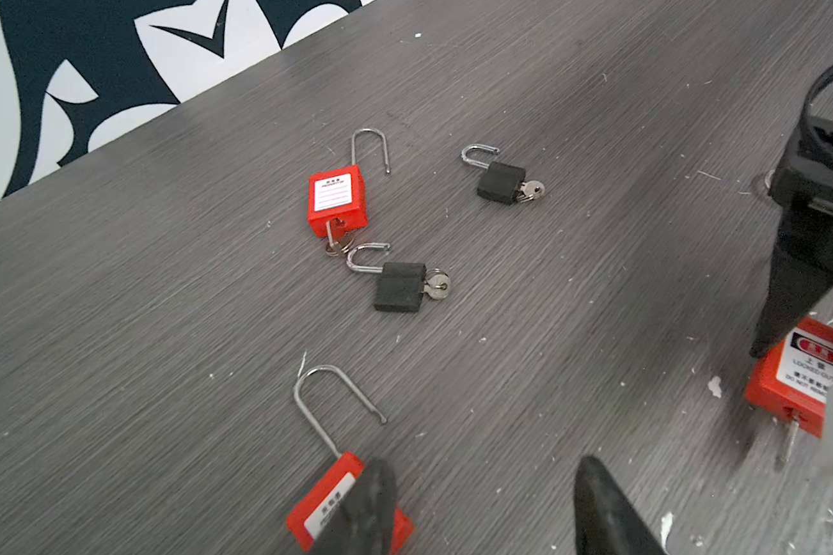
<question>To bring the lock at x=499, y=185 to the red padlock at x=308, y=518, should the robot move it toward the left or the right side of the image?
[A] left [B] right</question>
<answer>A</answer>
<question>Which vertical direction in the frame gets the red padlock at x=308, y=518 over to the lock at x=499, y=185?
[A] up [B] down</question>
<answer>A</answer>
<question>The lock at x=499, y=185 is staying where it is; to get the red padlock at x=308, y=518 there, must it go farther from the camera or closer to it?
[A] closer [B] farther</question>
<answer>B</answer>
